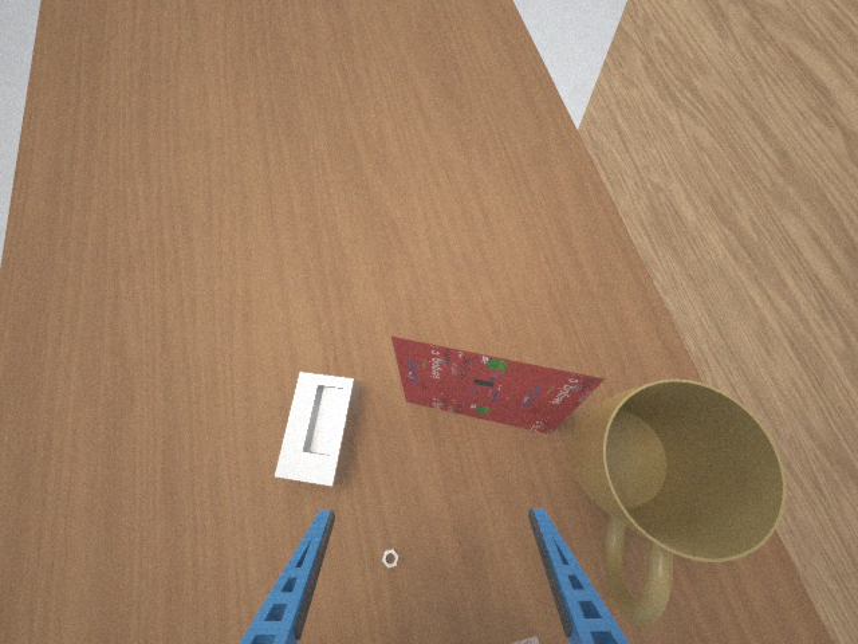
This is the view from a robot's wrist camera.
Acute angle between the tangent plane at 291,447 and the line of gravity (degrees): 90
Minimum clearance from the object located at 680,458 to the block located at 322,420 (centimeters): 15.0
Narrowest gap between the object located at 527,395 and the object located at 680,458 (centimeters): 0.9
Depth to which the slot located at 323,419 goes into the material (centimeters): 1.3
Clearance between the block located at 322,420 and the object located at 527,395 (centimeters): 3.6
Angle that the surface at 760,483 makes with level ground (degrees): 89
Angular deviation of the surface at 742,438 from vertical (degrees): 1
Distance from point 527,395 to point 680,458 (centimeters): 11.4
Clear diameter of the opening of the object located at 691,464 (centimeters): 7.6
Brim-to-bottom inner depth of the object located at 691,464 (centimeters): 8.3
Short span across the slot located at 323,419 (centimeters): 2.0
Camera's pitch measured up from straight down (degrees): 19
